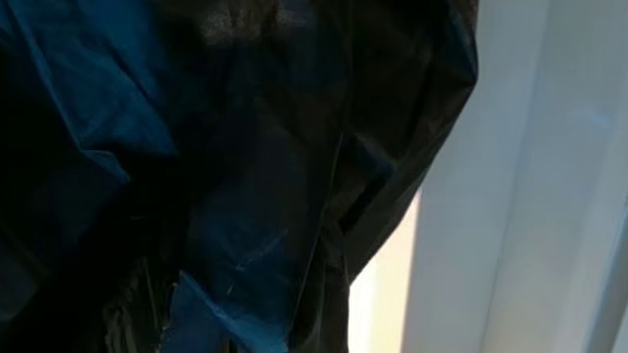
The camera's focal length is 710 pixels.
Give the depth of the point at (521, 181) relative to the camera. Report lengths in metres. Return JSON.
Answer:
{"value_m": 0.260}
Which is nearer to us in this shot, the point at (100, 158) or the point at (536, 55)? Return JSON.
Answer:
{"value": "point at (100, 158)"}
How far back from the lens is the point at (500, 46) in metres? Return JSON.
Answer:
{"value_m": 0.237}
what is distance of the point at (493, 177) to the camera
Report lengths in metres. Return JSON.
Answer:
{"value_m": 0.264}
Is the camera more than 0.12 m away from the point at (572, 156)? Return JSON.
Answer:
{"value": true}
